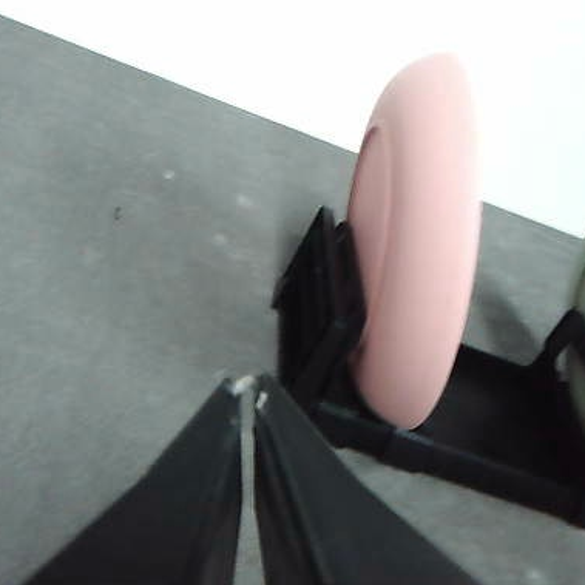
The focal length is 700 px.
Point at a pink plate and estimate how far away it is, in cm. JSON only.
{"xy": [412, 199], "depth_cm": 30.3}
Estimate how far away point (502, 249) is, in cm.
70.8
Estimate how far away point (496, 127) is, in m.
0.761
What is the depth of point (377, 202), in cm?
34.6
